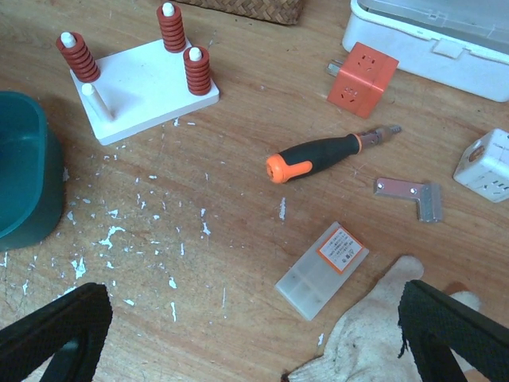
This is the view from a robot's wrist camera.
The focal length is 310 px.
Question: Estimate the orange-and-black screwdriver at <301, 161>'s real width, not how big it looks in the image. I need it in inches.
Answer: It measures about 1.2 inches.

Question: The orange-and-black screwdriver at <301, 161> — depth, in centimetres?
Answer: That's 33.9 centimetres.

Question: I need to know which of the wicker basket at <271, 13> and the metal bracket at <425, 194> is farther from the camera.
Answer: The wicker basket is farther.

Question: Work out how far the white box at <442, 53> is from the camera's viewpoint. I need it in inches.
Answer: The depth is 15.7 inches.

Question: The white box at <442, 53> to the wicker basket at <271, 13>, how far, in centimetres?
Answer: Around 23.7 centimetres.

